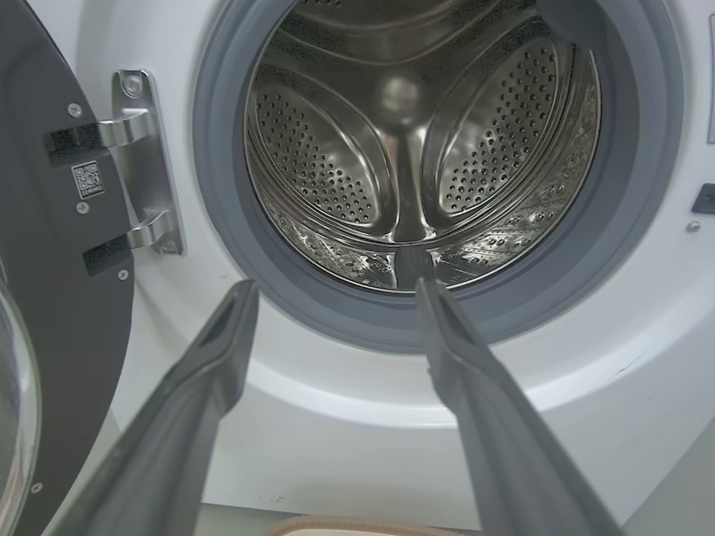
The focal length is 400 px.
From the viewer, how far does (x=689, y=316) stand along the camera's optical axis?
322 millimetres

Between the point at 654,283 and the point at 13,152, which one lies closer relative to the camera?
the point at 13,152

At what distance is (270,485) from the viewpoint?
0.49 meters

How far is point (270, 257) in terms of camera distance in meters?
0.34

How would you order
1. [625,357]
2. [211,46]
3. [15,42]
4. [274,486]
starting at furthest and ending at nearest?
[274,486]
[625,357]
[211,46]
[15,42]

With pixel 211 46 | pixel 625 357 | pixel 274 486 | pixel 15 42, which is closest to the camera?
pixel 15 42

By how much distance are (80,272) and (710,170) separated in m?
0.43

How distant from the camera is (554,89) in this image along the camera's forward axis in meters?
0.62

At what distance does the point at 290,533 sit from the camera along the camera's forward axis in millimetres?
399

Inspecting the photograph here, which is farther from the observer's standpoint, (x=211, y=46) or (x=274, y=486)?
(x=274, y=486)

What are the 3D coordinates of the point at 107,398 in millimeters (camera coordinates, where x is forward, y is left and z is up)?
(291, 186, -98)

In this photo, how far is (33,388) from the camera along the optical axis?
0.530 ft

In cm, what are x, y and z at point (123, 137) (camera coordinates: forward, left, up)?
(26.0, 15.5, 8.7)

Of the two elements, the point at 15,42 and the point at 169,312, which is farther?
the point at 169,312

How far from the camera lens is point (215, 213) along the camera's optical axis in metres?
0.32

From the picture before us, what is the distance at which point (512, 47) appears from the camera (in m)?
0.59

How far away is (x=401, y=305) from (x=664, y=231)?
0.757ft

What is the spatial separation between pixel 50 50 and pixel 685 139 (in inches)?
15.36

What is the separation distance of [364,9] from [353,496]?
2.120 feet

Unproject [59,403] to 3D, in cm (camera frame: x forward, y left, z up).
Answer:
(25.4, 19.6, -9.0)

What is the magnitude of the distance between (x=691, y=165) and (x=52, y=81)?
0.40 m

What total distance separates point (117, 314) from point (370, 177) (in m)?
0.49

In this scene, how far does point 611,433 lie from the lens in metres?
0.40
